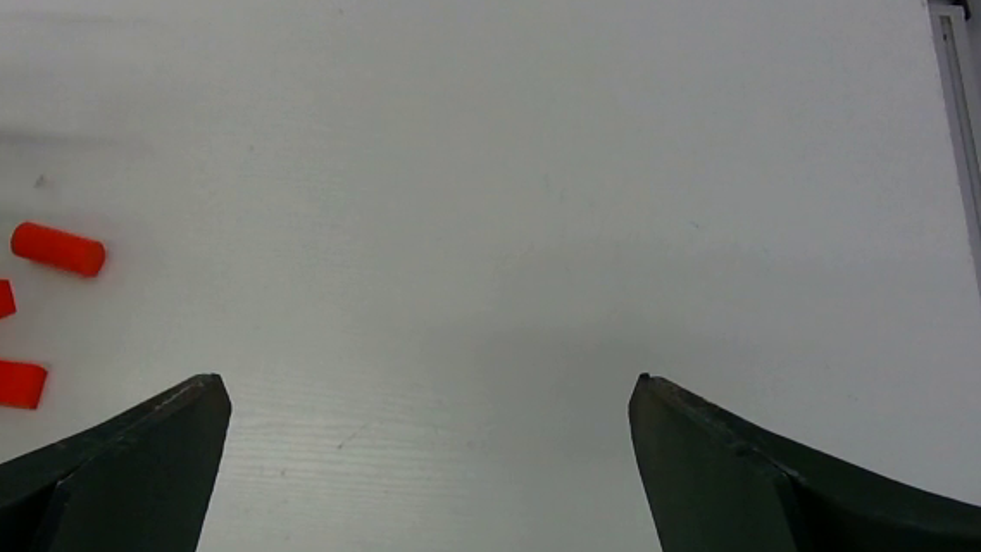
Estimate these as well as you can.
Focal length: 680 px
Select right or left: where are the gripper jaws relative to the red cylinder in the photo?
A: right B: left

A

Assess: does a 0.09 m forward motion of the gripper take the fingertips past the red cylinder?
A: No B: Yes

A

